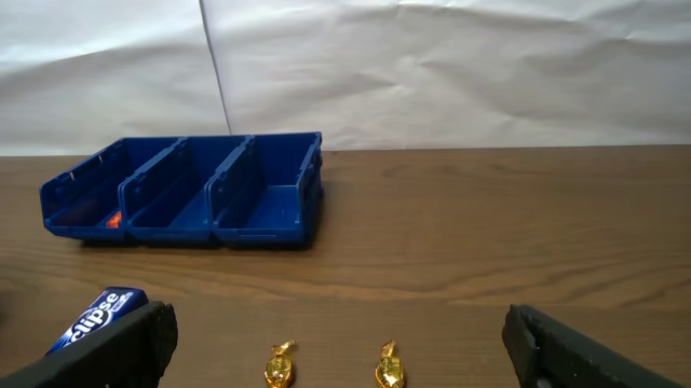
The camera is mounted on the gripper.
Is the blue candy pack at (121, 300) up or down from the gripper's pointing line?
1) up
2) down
2) down
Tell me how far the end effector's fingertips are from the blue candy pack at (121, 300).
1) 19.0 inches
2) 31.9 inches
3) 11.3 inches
3) 11.3 inches
